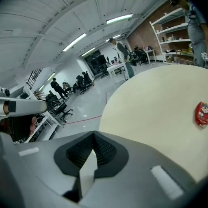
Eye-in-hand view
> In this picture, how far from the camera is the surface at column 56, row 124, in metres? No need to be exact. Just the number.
1.7
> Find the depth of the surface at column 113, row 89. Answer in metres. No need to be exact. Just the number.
2.3
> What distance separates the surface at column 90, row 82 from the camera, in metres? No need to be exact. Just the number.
4.0
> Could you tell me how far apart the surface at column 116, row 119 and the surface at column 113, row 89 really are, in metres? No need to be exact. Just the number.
2.1
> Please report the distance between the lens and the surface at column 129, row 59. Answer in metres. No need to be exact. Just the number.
1.7
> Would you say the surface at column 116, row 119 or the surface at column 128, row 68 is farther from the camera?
surface at column 128, row 68
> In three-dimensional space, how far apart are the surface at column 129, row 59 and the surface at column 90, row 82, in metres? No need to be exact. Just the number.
2.9
